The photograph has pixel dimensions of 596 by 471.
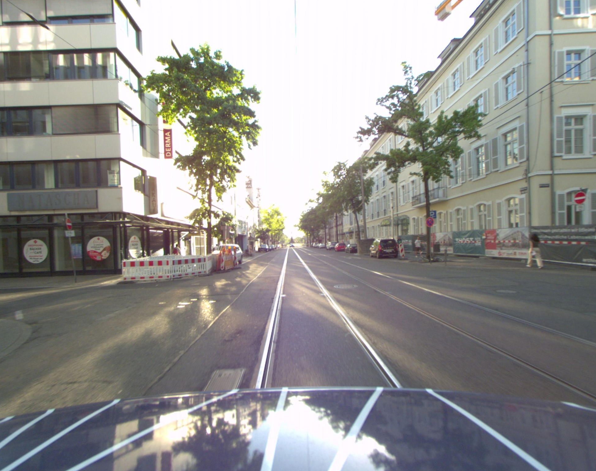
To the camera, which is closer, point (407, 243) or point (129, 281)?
point (129, 281)

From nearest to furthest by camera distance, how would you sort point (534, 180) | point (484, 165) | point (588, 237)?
point (588, 237) < point (534, 180) < point (484, 165)

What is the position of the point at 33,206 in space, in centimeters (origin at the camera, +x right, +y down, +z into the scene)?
(-1481, -159, 1503)

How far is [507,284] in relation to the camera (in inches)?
395

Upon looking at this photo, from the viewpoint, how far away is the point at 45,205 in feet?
49.3

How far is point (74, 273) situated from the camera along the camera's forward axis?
51.2 feet

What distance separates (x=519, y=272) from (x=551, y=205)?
17.4 feet

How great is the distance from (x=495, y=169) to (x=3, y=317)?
81.0 feet

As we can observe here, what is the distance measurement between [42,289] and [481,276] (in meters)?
20.0

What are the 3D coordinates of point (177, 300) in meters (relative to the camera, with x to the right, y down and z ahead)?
(-3.89, 2.08, 8.72)

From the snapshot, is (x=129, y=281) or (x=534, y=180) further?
(x=534, y=180)

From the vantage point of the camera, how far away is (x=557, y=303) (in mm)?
6998

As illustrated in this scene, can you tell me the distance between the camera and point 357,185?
38.7 meters

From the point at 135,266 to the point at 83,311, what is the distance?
219 inches

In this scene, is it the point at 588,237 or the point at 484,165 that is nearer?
the point at 588,237

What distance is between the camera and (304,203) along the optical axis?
7162 centimetres

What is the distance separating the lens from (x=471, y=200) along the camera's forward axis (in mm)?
21586

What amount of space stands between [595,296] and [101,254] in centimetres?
2081

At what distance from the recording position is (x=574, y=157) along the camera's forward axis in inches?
641

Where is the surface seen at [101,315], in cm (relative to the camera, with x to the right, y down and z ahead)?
(-524, 212, 712)

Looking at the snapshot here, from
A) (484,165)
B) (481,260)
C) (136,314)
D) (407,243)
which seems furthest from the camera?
(407,243)

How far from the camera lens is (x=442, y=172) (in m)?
21.0

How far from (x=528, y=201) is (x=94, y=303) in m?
21.6
